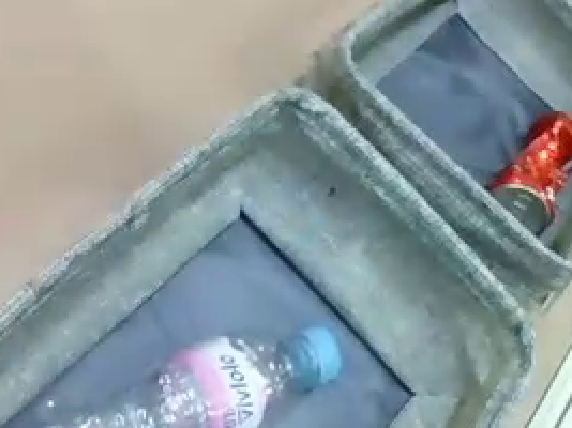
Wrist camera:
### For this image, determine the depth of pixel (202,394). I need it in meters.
approximately 0.395 meters

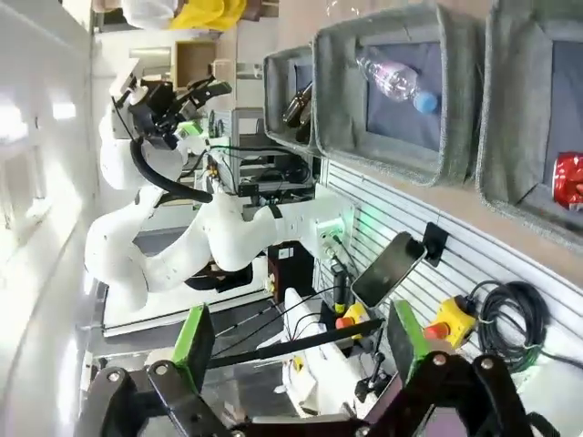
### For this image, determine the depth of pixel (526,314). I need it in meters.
approximately 0.411 meters

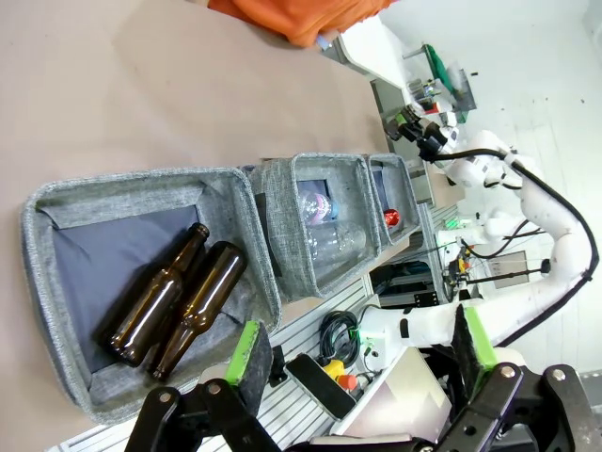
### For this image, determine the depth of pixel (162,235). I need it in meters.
approximately 0.408 meters

